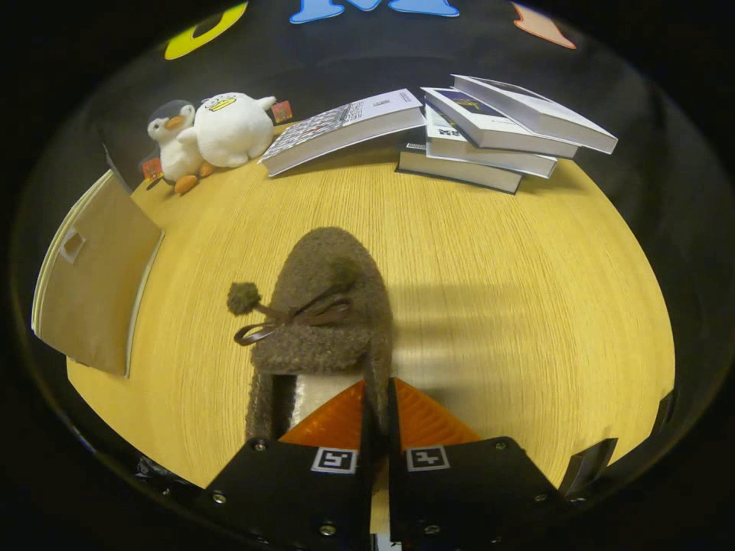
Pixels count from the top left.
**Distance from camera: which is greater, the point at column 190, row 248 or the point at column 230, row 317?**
the point at column 190, row 248

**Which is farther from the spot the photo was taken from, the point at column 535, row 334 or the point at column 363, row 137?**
the point at column 363, row 137

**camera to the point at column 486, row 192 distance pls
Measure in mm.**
263 millimeters

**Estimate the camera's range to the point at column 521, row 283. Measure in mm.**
203 millimeters

